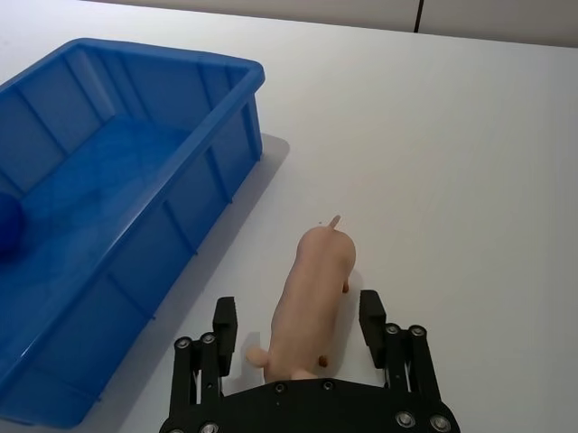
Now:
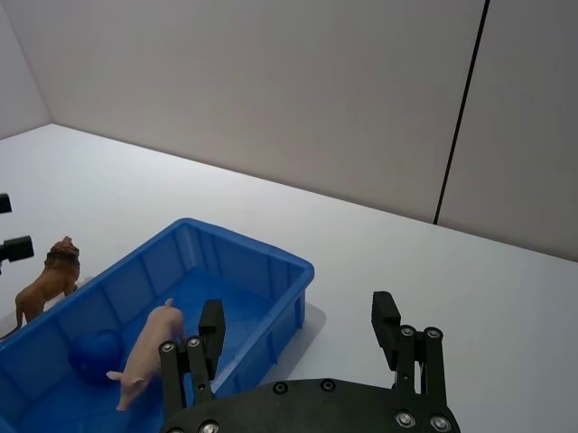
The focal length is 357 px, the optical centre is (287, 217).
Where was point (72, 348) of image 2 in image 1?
out of view
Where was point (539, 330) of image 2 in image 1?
[551, 124]
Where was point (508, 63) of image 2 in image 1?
out of view
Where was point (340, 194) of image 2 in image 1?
[294, 14]
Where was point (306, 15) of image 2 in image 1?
out of view
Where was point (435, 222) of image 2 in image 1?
[416, 30]
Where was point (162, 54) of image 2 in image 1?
out of view
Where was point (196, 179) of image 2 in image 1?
[108, 23]
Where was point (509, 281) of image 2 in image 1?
[511, 80]
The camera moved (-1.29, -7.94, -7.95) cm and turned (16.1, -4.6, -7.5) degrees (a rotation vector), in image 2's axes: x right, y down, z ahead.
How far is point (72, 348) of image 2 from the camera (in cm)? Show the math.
In image 1: out of view, so can't triangulate
Depth: about 31.0 cm
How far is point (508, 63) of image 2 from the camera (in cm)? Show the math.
In image 1: out of view, so can't triangulate
Depth: about 37.1 cm
